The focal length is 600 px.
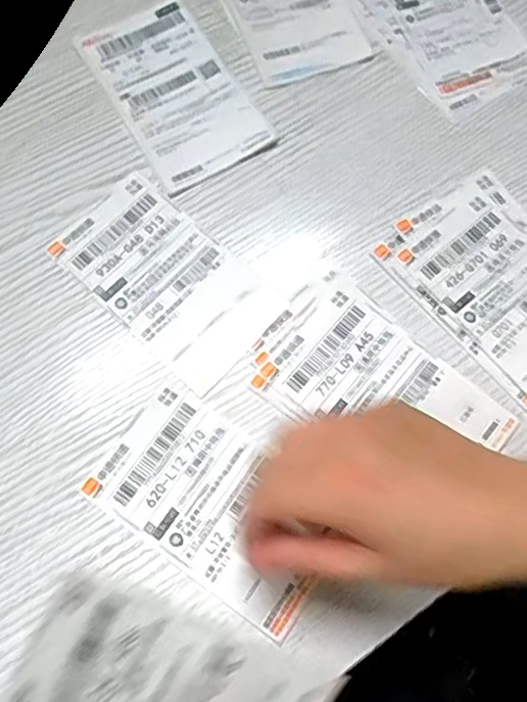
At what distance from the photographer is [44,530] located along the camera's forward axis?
1.023ft

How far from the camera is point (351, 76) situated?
1.299ft

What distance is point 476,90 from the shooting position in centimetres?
39.5

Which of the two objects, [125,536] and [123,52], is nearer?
[125,536]

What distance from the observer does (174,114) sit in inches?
15.04

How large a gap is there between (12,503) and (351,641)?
18.7cm

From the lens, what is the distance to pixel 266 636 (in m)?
0.300

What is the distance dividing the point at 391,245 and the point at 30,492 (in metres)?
0.247

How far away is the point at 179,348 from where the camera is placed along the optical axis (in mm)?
339

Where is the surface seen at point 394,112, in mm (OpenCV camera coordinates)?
(85, -155, 391)

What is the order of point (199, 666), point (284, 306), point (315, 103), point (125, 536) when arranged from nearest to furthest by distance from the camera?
point (199, 666)
point (125, 536)
point (284, 306)
point (315, 103)

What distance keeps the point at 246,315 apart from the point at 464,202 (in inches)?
6.08

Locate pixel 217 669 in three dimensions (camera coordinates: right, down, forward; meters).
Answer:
(-0.019, 0.128, 0.241)

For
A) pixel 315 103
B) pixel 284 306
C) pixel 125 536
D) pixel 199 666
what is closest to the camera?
pixel 199 666

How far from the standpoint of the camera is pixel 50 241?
358 millimetres

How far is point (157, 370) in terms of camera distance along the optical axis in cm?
33.6

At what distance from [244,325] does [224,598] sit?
14.6cm

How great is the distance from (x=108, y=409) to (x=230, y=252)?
4.53 inches

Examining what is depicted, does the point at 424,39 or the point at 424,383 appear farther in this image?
the point at 424,39

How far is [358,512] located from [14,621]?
0.621ft

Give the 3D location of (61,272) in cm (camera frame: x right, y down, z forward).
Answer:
(-11.8, -4.6, 35.2)

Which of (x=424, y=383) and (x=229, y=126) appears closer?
(x=424, y=383)

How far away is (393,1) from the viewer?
0.415 meters
